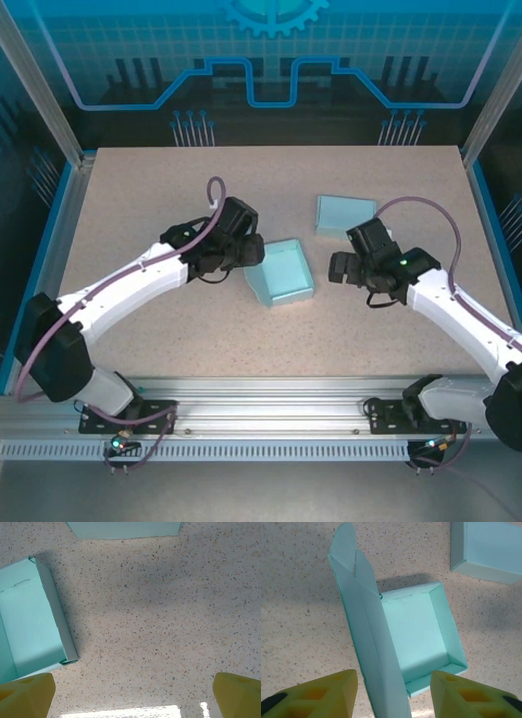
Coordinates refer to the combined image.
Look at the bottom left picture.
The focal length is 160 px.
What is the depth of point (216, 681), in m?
0.091
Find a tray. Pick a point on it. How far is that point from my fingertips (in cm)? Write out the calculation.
Where the fingertips would meet: at (133, 681), depth: about 9.3 cm
Tray: at (122, 528), depth: about 21.6 cm
Ahead = object depth - fingertip depth = 21.6 - 9.3 = 12.3 cm
Right of the fingertips: about -1.3 cm
Down from the fingertips: about -16.1 cm
Distance = sqrt(ahead^2 + right^2 + down^2) = sqrt(12.3^2 + (-1.3)^2 + (-16.1)^2) = 20.3 cm
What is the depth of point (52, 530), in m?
0.252
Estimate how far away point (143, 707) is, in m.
0.215
